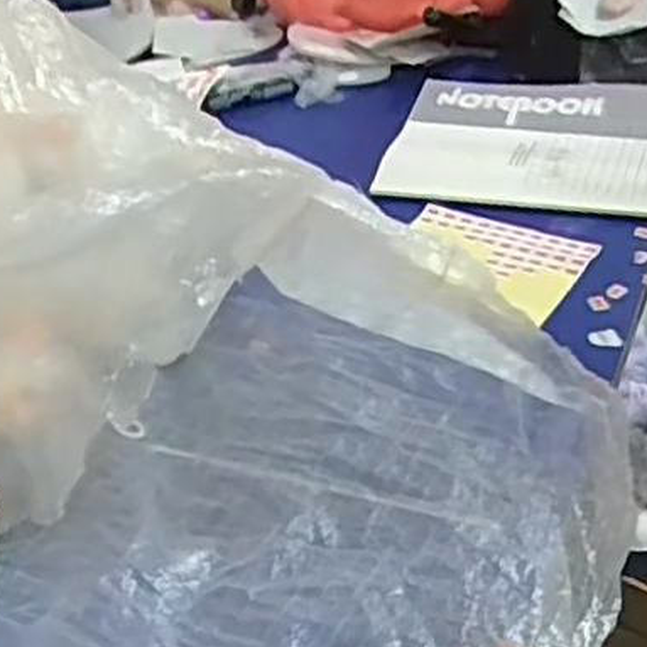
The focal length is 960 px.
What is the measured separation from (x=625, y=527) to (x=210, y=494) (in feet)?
0.63

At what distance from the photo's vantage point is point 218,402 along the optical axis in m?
0.51

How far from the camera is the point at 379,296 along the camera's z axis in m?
0.40

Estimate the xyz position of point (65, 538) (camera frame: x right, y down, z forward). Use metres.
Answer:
(-0.122, 0.101, 0.443)

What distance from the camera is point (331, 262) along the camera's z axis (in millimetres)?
404

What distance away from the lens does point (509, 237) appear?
2.019 feet

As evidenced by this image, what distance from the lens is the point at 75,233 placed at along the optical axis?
1.281ft

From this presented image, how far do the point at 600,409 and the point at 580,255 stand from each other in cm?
18.6

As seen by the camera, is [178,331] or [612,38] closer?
[178,331]

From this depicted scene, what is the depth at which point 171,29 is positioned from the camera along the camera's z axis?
0.87 meters

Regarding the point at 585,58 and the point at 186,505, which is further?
the point at 585,58

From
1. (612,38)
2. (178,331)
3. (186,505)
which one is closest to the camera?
(178,331)

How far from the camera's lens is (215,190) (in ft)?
1.33

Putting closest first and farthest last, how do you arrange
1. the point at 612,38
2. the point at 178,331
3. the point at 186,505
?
1. the point at 178,331
2. the point at 186,505
3. the point at 612,38

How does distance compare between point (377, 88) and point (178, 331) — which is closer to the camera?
point (178, 331)

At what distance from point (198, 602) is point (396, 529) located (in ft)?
0.31

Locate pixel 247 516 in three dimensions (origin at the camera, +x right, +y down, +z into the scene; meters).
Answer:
(-0.036, 0.090, 0.443)

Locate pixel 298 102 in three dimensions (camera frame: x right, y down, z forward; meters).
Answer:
(-0.020, -0.172, 0.798)

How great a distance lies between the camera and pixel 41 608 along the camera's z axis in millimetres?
413

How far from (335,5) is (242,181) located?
0.49m

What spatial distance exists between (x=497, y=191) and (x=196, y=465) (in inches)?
11.34

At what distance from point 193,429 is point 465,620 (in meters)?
0.19

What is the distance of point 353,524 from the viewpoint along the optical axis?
435 mm
